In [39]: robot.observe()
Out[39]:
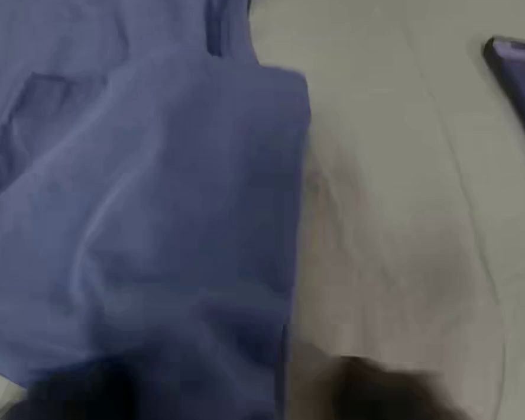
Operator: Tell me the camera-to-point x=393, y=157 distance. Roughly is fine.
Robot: Roughly 147 mm from the viewpoint.
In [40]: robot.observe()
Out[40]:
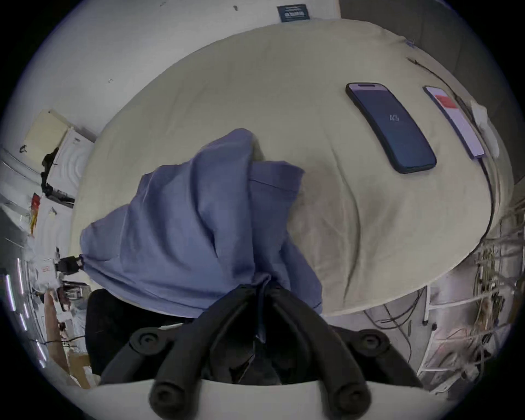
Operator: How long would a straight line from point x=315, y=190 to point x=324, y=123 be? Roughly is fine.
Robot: My estimate is 87 mm.
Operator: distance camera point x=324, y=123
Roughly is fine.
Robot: Somewhere near 152 mm.
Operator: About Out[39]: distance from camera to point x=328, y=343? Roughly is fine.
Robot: Point x=328, y=343 sits about 116 mm away.
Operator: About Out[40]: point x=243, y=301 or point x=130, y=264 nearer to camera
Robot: Point x=243, y=301 is nearer.
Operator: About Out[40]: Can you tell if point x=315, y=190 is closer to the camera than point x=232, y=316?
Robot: No
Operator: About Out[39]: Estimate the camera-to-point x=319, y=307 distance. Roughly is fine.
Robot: Roughly 122 mm from the viewpoint.
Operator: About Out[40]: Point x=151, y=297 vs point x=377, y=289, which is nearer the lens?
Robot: Point x=377, y=289 is nearer.
